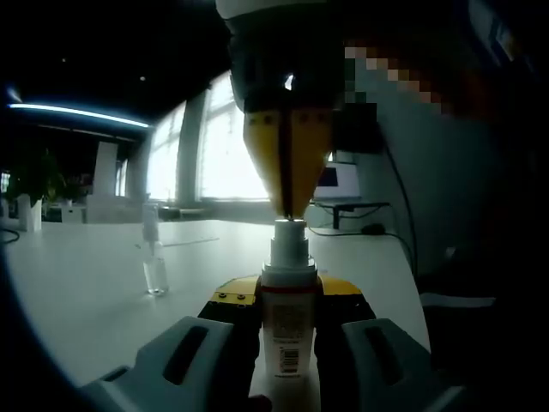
I'm trying to tell which is farther from the camera, the spot at (159,263) or the spot at (248,121).
spot at (159,263)
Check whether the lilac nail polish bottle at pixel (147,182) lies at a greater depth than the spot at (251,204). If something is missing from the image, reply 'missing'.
missing
Find a white pump bottle and give the pixel. If something is missing from the image, reply 'missing'.
(288,335)
how far between the spot at (218,106) and the spot at (186,167)
Report lengths in centimetres. Round it. Leave out the unit.
104
